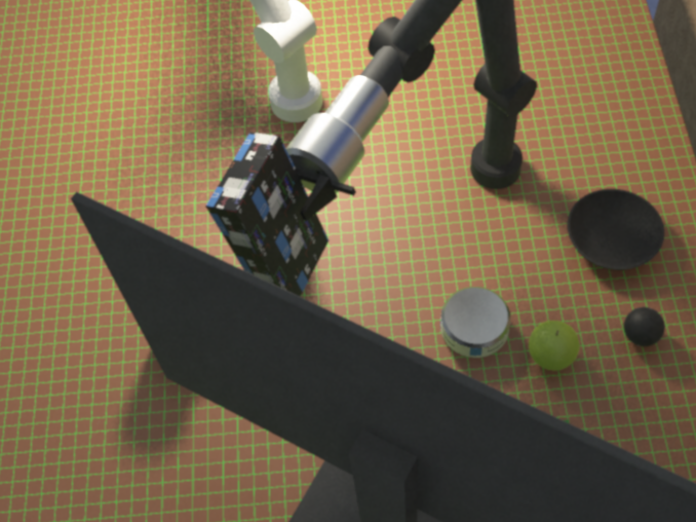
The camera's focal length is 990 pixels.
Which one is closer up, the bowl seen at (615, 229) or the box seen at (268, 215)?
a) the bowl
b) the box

b)

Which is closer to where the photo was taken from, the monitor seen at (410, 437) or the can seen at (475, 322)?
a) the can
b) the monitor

b)

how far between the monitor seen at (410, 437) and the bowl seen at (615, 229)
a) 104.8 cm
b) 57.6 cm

b)

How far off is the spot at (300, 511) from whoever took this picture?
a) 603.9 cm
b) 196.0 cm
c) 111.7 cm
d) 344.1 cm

c)

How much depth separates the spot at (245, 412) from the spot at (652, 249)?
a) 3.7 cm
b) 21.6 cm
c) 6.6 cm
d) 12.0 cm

b)

